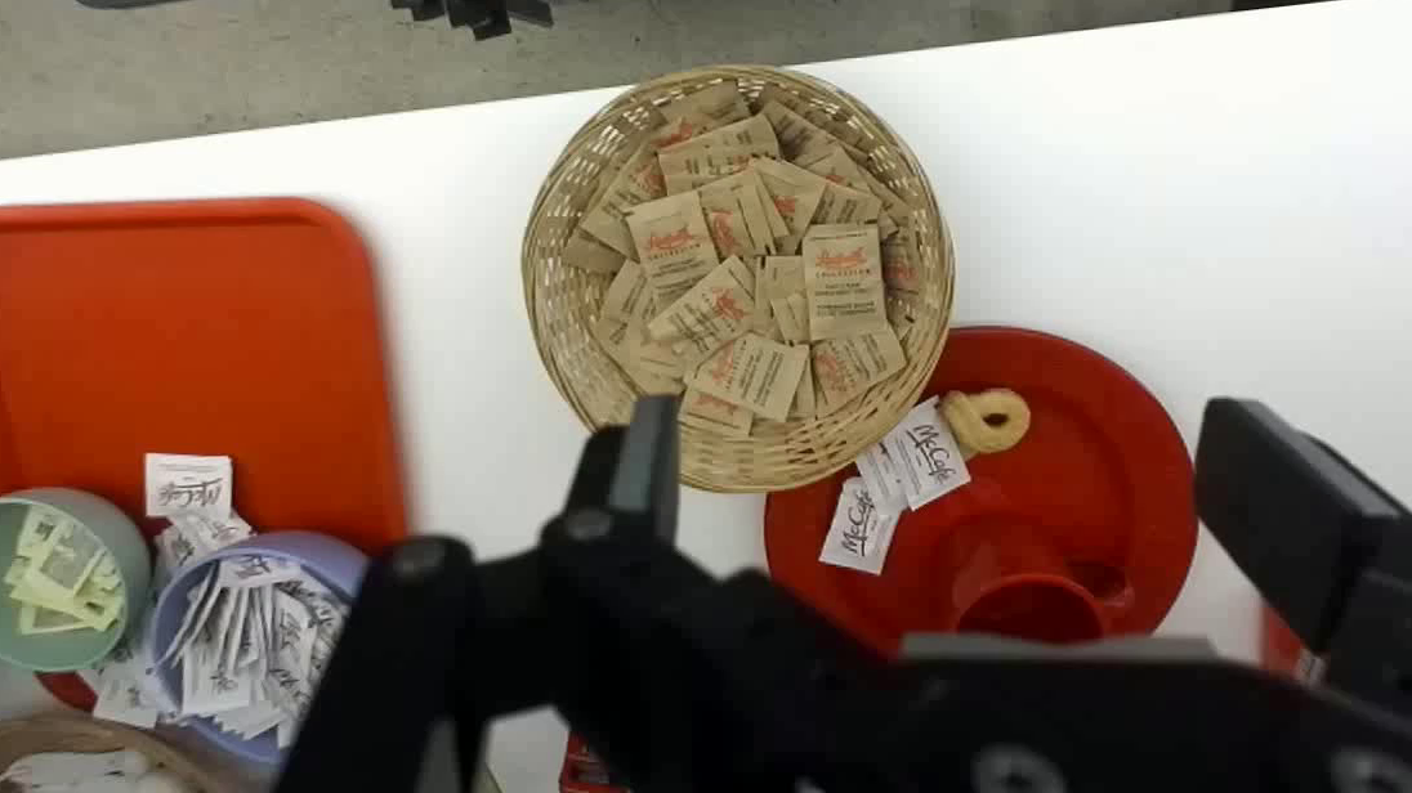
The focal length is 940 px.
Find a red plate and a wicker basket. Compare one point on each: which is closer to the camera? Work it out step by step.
Red plate: at (1127, 447), depth ≈ 59.1 cm
Wicker basket: at (553, 251), depth ≈ 52.6 cm
Comparison: 52.6 < 59.1
Closer: wicker basket
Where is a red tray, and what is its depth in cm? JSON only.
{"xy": [174, 343], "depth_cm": 62.9}
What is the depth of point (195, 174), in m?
0.599
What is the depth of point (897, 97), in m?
0.550
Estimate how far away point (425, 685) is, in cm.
9.0
